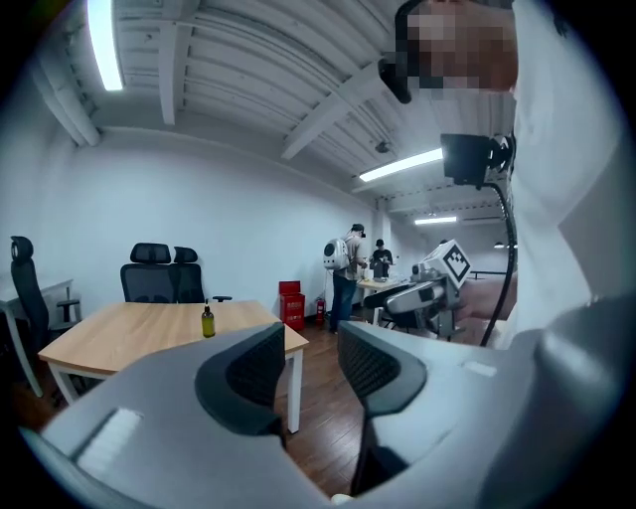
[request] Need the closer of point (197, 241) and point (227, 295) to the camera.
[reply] Point (197, 241).
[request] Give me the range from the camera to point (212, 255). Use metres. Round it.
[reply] Roughly 1.3 metres.
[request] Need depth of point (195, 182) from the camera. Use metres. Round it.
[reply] Roughly 1.1 metres.
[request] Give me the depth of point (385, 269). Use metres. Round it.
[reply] Roughly 2.6 metres.
